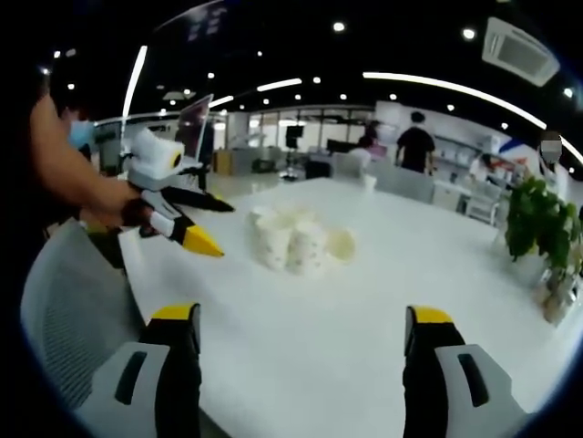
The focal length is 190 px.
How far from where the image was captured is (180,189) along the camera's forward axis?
10.84 inches

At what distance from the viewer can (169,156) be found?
0.720 ft

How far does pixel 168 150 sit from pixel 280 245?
270 millimetres

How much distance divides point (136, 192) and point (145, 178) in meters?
0.026

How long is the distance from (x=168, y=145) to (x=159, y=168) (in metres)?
0.034

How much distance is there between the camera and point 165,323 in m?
0.069

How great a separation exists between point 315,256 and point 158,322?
327 mm

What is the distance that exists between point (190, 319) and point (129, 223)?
24.1cm

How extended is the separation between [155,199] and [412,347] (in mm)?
294

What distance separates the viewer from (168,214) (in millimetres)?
197

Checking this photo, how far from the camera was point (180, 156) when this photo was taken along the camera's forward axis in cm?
24.4

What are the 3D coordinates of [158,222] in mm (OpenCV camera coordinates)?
(-165, 2, 189)

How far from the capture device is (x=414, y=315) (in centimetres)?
7.8

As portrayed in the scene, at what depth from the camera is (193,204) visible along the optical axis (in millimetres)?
299

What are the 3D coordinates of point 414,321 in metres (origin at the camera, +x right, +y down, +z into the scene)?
(0.059, 0.051, 0.074)

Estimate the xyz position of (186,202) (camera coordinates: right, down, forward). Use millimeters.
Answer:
(-186, -30, 289)

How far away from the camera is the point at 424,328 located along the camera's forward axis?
67 millimetres

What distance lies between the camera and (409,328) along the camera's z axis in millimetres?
75
